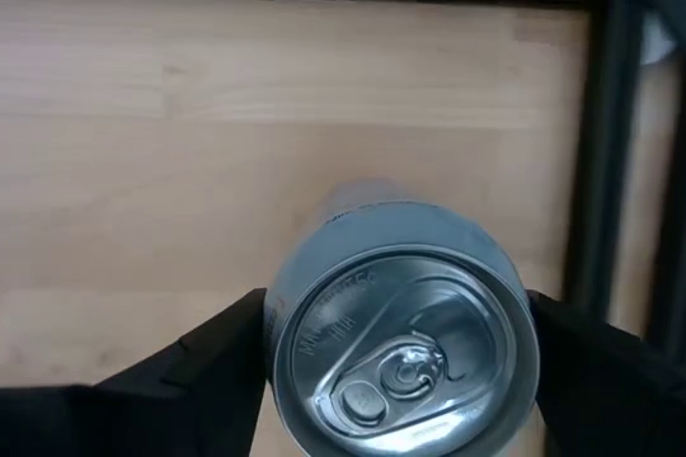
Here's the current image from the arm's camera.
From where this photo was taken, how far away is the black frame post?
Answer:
roughly 0.217 m
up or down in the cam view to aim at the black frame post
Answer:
up
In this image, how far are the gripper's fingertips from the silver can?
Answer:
roughly 0.026 m
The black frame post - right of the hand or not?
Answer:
yes
